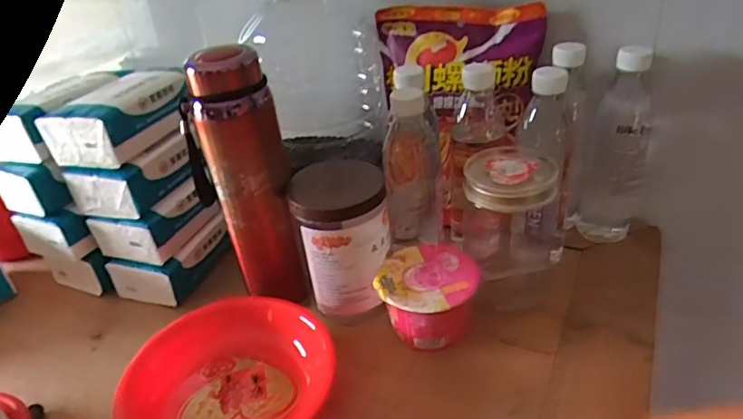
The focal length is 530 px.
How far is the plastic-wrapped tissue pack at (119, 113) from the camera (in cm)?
56.5
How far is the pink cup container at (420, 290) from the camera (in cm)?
53.4
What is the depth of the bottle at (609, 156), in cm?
60.2
